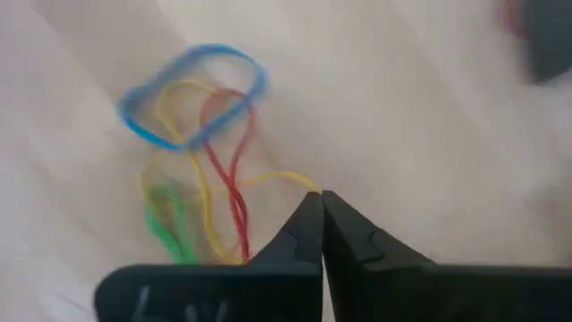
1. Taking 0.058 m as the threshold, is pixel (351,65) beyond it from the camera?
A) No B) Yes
B) Yes
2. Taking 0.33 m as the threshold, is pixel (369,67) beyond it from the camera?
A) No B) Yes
A) No
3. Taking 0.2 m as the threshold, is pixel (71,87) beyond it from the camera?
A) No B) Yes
A) No
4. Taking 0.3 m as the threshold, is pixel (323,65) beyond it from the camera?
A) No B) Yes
A) No
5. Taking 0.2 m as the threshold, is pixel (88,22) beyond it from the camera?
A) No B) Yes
A) No
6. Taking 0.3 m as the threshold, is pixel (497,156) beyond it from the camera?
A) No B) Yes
A) No
